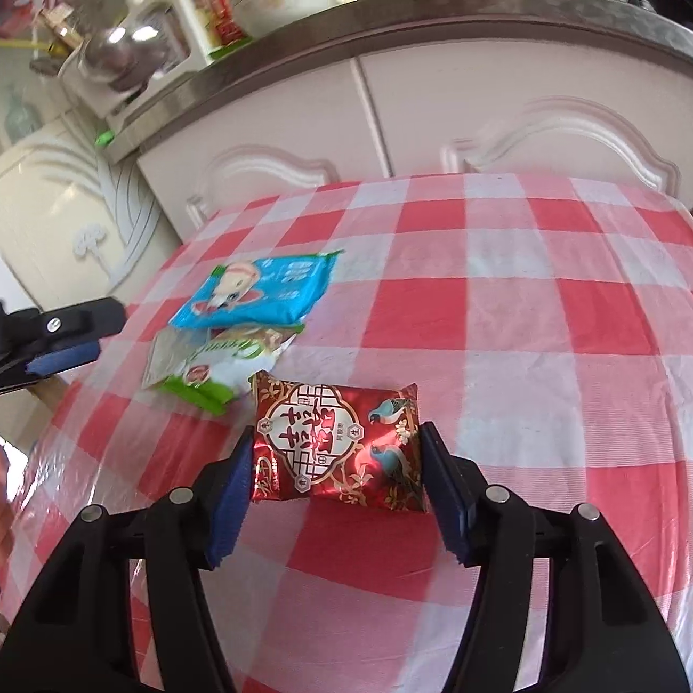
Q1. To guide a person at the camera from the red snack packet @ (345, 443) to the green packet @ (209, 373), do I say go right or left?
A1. Left

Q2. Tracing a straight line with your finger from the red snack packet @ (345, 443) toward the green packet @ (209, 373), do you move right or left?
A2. Left

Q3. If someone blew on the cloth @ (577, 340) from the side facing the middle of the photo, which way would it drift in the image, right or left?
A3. Right

